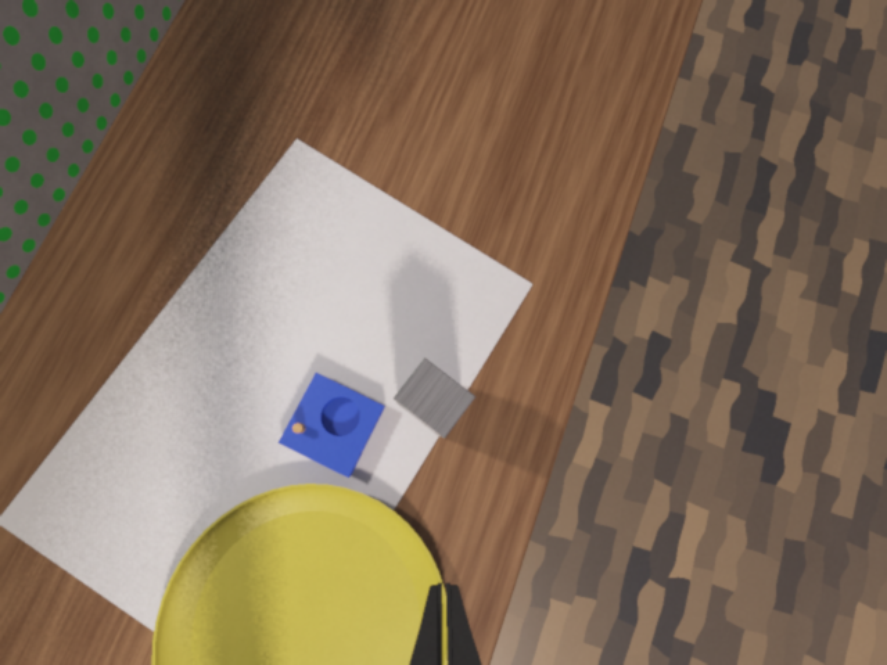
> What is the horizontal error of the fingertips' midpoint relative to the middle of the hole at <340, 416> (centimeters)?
Approx. 9.1 cm.
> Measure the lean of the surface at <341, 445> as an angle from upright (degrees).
Approx. 90 deg.
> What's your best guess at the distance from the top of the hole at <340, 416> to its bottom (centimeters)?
Approx. 1.1 cm.
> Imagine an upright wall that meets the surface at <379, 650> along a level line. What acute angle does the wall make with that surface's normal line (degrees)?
Approx. 0 deg.
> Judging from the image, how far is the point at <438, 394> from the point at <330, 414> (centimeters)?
Approx. 12.8 cm.
